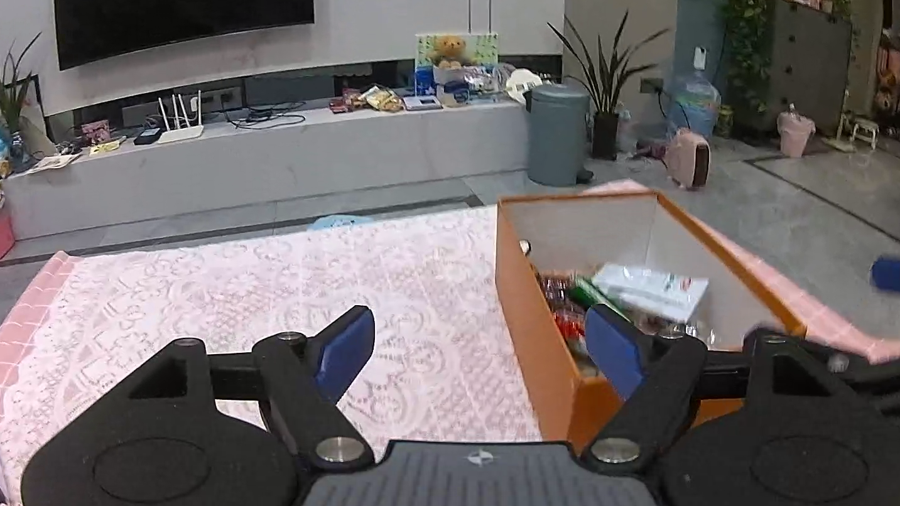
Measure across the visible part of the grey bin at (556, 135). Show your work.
Actual span ≈ 24.1 cm
Opposite edges: (527, 135), (587, 135)
Span in the image = 587 - 527 = 60 px
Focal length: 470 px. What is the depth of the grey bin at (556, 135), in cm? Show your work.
Depth = focal length × actual span / span in the image = 470 × 24.1 / 60 = 188.8 cm
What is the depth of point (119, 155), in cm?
142.5
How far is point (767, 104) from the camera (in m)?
2.286
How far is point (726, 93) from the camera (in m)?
2.477
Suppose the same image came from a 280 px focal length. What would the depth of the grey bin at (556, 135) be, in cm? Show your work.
Depth = focal length × actual span / span in the image = 280 × 24.1 / 60 = 112.5 cm
